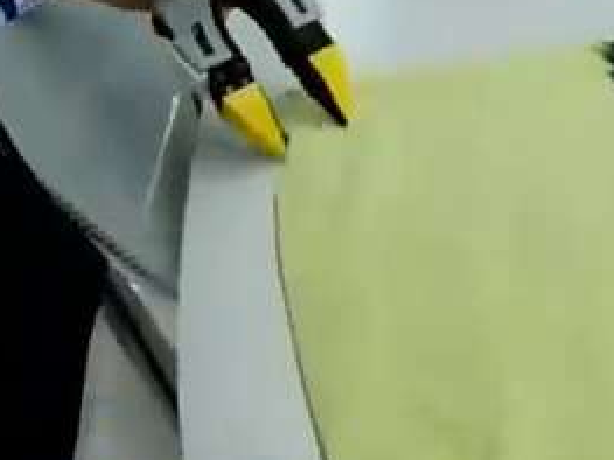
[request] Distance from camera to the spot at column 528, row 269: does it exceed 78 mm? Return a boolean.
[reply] true
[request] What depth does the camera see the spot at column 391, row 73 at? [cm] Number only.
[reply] 33.0
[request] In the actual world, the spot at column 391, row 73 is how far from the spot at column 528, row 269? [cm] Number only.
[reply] 20.8
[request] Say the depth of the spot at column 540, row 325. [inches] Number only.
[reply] 5.7
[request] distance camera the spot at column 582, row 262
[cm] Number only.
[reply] 16.0
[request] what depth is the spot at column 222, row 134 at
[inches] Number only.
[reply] 12.8
